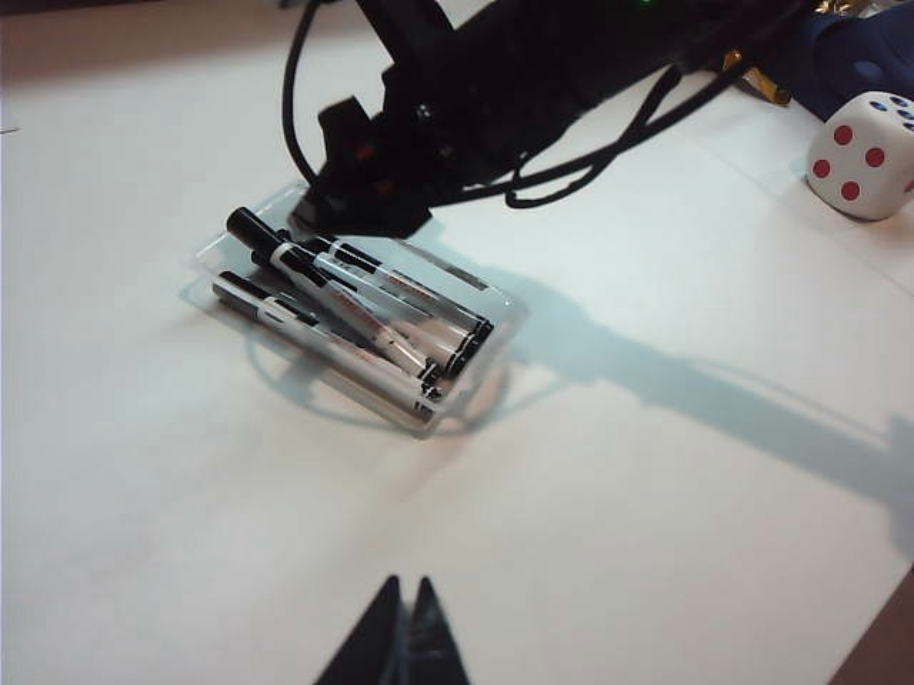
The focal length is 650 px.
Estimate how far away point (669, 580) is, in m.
0.318
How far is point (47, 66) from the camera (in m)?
0.482
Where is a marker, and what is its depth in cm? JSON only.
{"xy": [274, 310], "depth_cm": 35.6}
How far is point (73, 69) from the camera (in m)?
0.486
